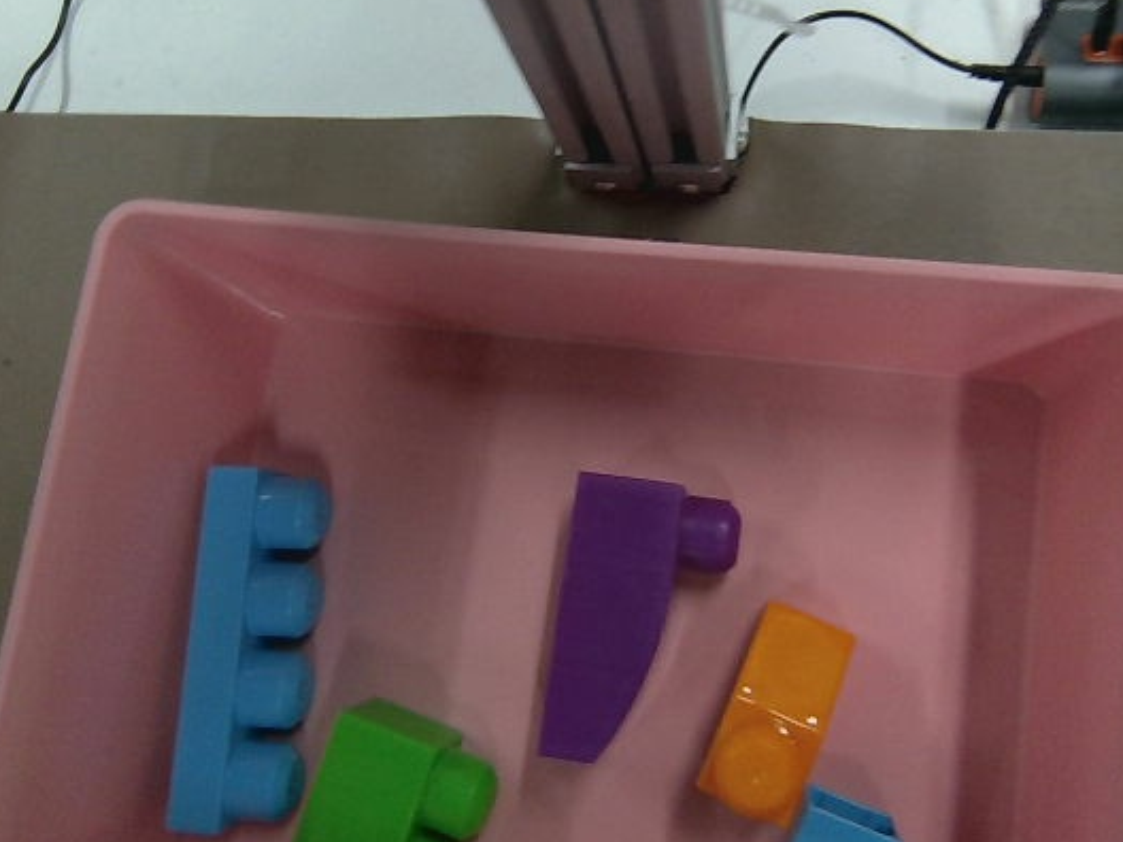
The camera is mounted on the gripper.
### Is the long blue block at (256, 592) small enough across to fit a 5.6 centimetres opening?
yes

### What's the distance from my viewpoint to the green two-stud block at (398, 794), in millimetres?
333 millimetres.

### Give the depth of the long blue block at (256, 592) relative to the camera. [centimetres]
35.7 centimetres from the camera.

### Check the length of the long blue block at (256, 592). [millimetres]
It's about 124 millimetres long.

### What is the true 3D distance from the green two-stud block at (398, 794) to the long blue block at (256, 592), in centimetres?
Around 8.9 centimetres, point to point.

